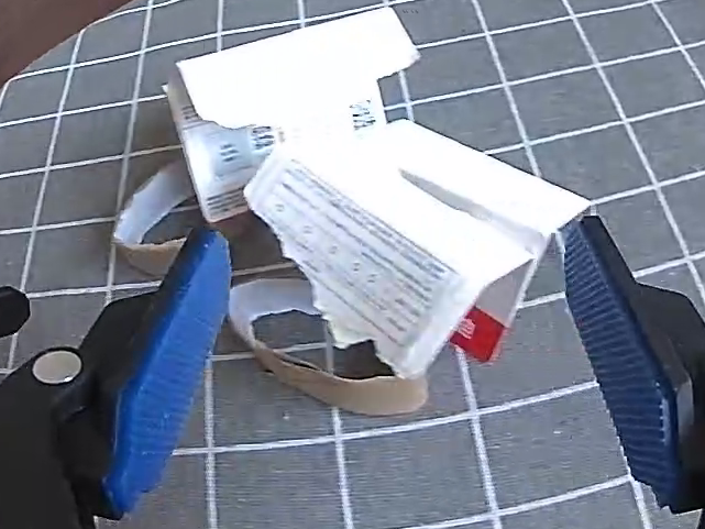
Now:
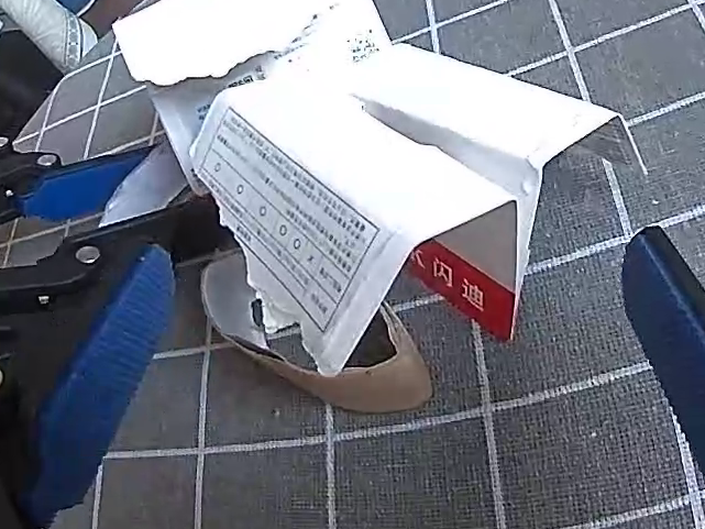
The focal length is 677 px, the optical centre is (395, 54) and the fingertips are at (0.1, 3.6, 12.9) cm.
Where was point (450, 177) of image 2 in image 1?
[487, 236]
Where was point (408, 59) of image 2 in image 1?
[419, 136]
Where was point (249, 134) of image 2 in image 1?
[318, 185]
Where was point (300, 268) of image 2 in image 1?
[375, 297]
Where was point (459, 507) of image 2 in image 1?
[456, 488]
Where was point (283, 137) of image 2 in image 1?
[345, 189]
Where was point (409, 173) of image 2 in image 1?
[461, 232]
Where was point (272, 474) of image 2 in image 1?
[285, 468]
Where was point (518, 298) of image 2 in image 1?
[506, 329]
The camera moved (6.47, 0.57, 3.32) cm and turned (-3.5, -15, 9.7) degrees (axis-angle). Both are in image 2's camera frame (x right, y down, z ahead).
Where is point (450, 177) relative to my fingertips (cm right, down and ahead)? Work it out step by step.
In image 1: (487, 236)
Lens distortion: small
Corrected for the turn = (487, 236) rotated by (3.5, 15, -9.7) degrees = (704, 170)
Shift in x = 704 - 450 = 254 px
Pixels from centre = 704 - 395 = 309 px
Depth = (focal length · move right - pixels from centre · move ahead) / shift = (677 · 6.47 - 309 · 3.32) / 254 = (4380.19 - 1025.88) / 254 = 3354.31 / 254 = 13.2 cm
Right of the camera = (x - centre x) · depth / focal length = (450 - 395) · 13.2 / 677 = 1.1 cm
Down from the camera = (y - centre y) · depth / focal length = (177 - 54) · 13.2 / 677 = 2.4 cm
From the fingertips = (right, down, depth) - fingertips = (1.1, 2.4, 13.2) - (0.1, 3.6, 12.9) = (1.0, -1.2, 0.3) cm
If I closed now, would that point be between the fingertips? maybe
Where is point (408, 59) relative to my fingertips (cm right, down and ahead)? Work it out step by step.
In image 1: (419, 136)
Lens distortion: small
Corrected for the turn = (419, 136) rotated by (3.5, 15, -9.7) degrees = (612, 76)
Shift in x = 612 - 408 = 204 px
Pixels from centre = 612 - 395 = 217 px
Depth = (focal length · move right - pixels from centre · move ahead) / shift = (677 · 6.47 - 217 · 3.32) / 204 = (4380.19 - 720.44) / 204 = 3659.75 / 204 = 17.9 cm
Right of the camera = (x - centre x) · depth / focal length = (408 - 395) · 17.9 / 677 = 0.3 cm
Down from the camera = (y - centre y) · depth / focal length = (59 - 54) · 17.9 / 677 = 0.1 cm
From the fingertips = (right, down, depth) - fingertips = (0.3, 0.1, 17.9) - (0.1, 3.6, 12.9) = (0.2, -3.5, 5.0) cm
If I closed now, would that point be between the fingertips? no
